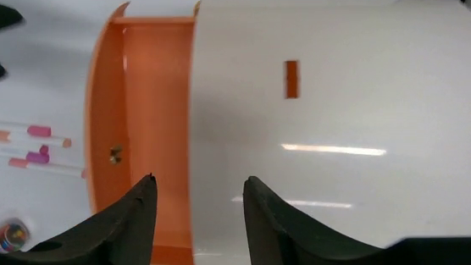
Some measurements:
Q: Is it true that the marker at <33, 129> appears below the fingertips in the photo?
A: No.
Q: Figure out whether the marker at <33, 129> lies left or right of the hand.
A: For the marker at <33, 129>, it's left.
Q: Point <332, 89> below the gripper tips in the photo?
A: No.
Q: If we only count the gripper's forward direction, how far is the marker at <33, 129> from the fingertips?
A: I'd say 0.236 m.
